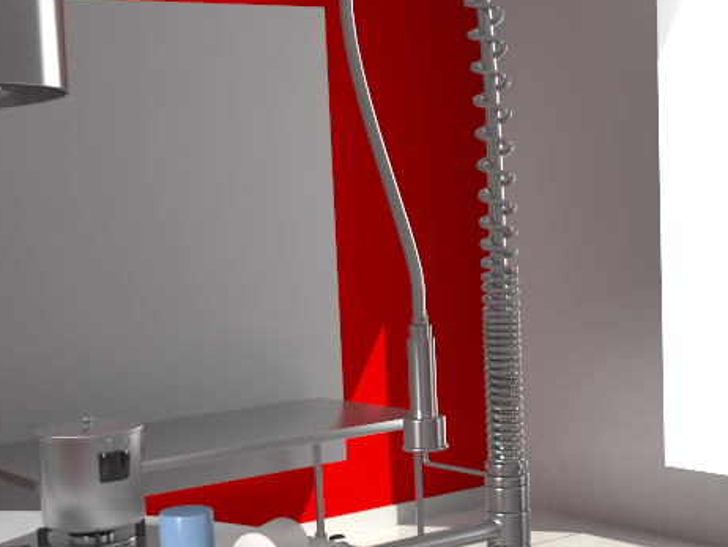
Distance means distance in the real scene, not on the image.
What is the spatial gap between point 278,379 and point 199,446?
1019 mm

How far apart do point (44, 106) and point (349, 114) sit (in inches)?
62.1

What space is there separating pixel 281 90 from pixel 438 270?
1303 mm

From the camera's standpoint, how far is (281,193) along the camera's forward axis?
17.9 ft

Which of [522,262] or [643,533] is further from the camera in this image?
[522,262]

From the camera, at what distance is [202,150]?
17.2 ft

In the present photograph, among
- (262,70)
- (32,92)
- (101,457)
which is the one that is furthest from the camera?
(262,70)

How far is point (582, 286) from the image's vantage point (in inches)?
240

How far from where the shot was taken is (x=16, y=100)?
2.58m

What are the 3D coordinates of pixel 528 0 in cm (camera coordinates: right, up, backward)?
(70, 117, -625)

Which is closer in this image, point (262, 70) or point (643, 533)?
point (262, 70)

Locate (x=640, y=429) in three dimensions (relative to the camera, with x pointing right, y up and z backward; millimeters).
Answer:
(1148, -652, -5889)

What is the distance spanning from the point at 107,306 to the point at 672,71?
2.45 metres

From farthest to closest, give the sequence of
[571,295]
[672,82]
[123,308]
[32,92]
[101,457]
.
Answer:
[571,295]
[672,82]
[123,308]
[32,92]
[101,457]

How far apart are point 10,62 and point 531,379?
4.50 meters

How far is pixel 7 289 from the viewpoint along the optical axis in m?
4.77

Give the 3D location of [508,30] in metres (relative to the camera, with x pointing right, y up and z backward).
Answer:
(0.63, 1.06, -6.36)

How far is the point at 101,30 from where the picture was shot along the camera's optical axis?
16.4ft

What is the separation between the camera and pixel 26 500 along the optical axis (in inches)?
190

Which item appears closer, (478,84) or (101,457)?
(101,457)

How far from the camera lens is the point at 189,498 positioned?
219 inches

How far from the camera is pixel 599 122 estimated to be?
597cm

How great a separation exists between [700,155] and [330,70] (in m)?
1.56
